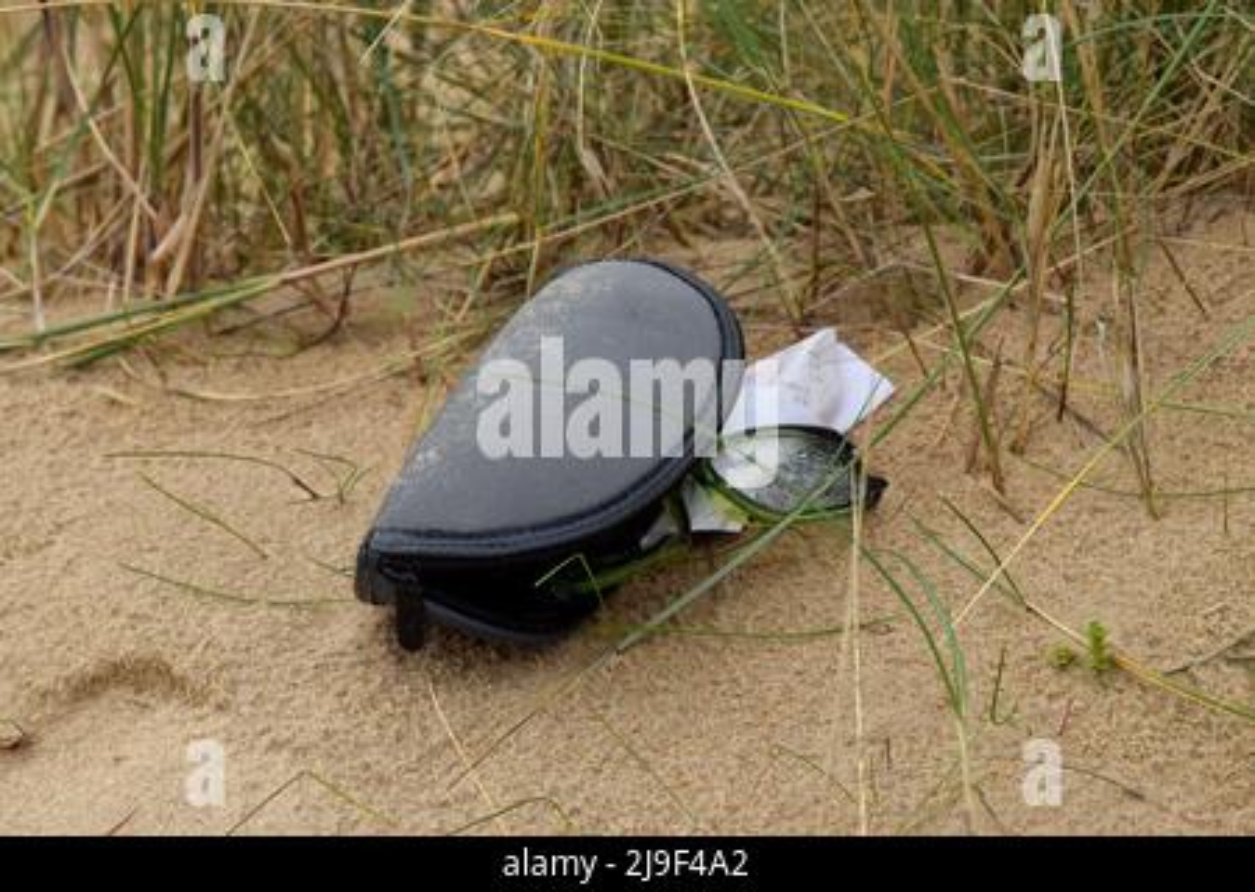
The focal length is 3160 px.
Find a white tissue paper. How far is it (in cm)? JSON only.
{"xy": [793, 402], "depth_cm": 107.9}
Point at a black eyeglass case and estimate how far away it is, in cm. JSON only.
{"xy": [542, 480], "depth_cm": 100.8}
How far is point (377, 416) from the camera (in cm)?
118.3
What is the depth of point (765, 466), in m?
1.054
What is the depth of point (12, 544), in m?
1.108
